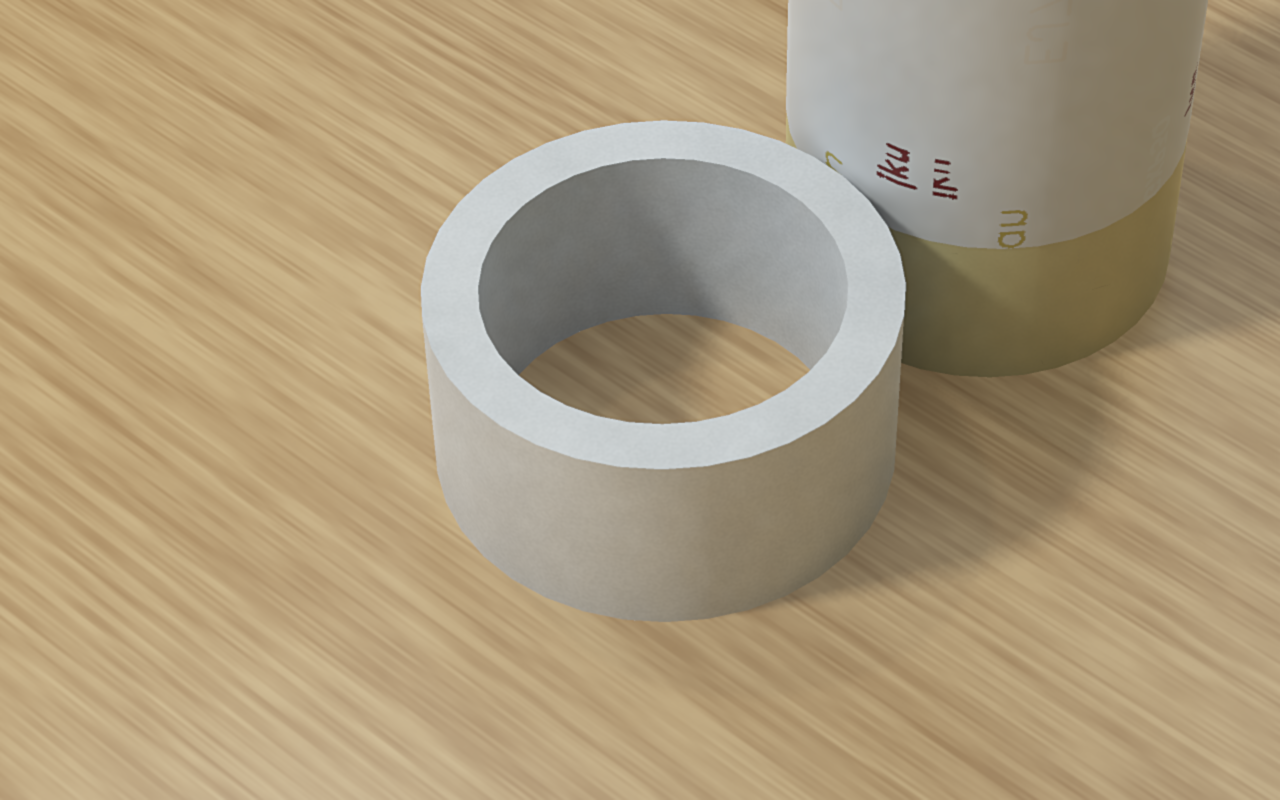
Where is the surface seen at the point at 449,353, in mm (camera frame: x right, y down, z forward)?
(-38, -9, 651)

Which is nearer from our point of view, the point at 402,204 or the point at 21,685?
the point at 21,685

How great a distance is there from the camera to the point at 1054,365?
710mm

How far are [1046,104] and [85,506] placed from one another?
220mm

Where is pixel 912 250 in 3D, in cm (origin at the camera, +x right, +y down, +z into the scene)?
(5.8, -3.2, 68.6)

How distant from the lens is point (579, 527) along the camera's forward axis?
647mm

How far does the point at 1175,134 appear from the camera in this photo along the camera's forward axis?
0.683 meters

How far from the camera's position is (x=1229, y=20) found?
2.581 ft

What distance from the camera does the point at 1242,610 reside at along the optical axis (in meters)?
0.664

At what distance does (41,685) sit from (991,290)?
0.706ft

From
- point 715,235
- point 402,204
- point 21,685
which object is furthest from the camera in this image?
point 402,204

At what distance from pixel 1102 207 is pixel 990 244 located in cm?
2.5

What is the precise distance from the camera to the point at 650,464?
630mm

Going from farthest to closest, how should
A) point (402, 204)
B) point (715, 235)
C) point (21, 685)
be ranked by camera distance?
1. point (402, 204)
2. point (715, 235)
3. point (21, 685)

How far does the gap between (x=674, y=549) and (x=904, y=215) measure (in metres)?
0.090

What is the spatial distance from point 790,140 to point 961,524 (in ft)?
0.306

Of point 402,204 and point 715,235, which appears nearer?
point 715,235

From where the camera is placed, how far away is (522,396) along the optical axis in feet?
2.109

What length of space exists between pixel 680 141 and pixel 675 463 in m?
0.091

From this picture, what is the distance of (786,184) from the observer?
2.238 ft

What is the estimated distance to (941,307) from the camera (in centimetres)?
69.5

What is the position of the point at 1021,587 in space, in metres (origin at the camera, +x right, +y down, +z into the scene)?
(0.079, 0.039, 0.669)

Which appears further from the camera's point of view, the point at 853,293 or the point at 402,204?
the point at 402,204
